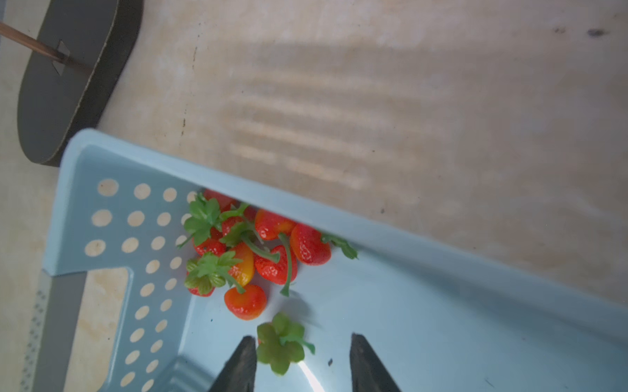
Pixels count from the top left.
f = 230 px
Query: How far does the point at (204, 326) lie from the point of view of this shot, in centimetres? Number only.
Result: 16.8
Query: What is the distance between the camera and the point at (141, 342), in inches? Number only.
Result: 5.5
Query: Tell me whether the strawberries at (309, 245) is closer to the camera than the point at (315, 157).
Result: Yes.
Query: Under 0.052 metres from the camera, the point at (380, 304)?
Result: No.
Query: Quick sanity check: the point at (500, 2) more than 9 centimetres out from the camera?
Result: Yes.
